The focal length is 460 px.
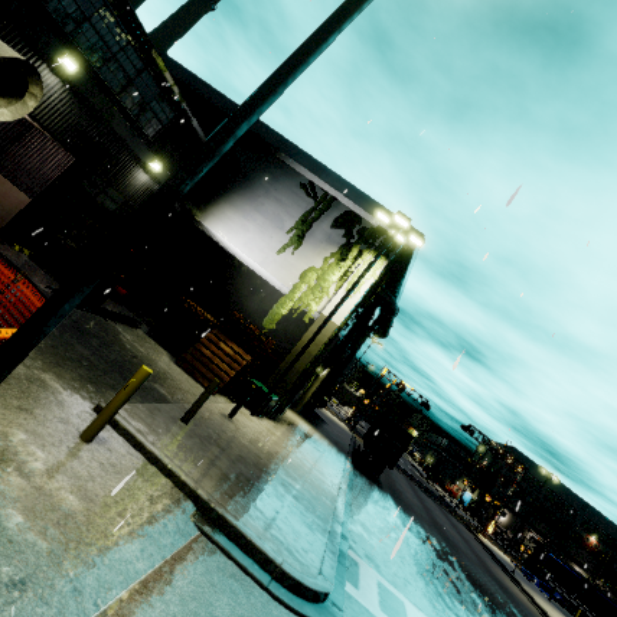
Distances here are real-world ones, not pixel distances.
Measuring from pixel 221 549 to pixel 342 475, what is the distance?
46.1 feet

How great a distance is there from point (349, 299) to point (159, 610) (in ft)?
52.9

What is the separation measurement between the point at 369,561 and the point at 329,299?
11.2m

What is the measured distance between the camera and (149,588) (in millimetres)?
6018

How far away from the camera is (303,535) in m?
10.5

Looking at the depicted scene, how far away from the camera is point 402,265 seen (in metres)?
24.4

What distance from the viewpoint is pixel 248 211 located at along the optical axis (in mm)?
22966

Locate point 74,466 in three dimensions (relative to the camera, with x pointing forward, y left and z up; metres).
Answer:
(7.00, 3.10, -2.07)

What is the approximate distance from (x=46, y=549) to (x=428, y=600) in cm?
1226

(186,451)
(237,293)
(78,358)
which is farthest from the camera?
(237,293)

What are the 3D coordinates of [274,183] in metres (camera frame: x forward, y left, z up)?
(23.11, 1.60, 6.38)

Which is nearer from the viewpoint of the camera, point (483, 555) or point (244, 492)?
point (244, 492)

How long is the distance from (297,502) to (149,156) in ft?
45.9

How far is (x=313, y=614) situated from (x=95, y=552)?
405 cm

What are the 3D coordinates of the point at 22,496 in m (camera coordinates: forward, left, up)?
(5.72, 3.04, -1.98)

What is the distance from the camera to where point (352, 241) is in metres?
22.1

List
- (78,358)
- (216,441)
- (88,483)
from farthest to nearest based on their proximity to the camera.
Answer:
1. (216,441)
2. (78,358)
3. (88,483)

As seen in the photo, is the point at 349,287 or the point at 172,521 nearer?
the point at 172,521

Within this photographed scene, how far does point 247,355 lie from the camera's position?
738 inches

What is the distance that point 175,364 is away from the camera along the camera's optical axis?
18.1m

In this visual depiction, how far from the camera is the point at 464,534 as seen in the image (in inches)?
1656

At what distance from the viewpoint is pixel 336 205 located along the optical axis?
22.5 m

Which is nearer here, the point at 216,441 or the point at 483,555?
the point at 216,441
